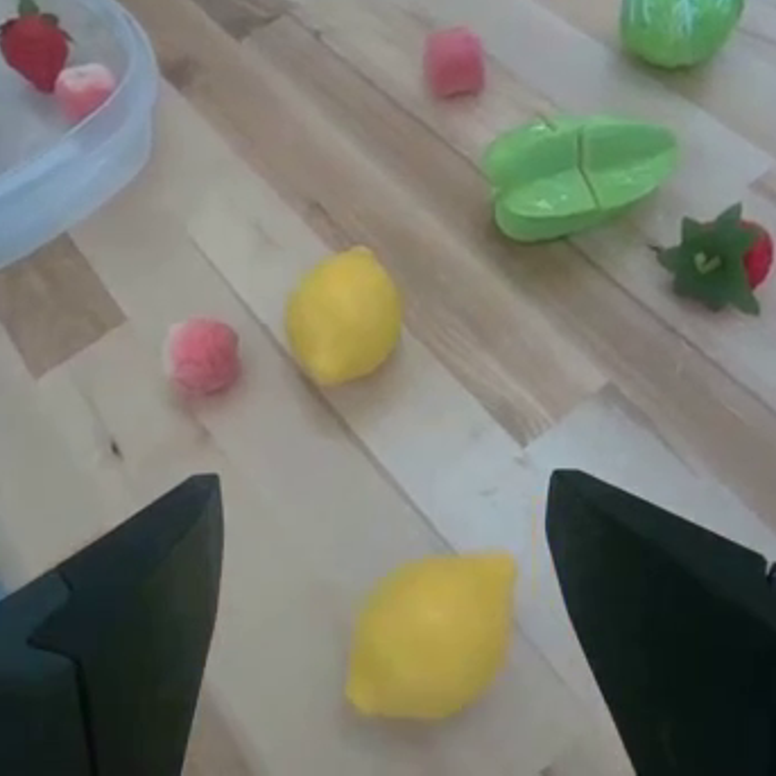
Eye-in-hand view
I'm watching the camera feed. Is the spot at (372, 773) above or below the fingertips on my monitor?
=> below
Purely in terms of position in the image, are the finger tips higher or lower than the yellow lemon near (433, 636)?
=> higher
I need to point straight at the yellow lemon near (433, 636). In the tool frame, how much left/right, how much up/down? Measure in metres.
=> 0.022 right / 0.088 down
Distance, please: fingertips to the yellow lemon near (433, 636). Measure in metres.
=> 0.116
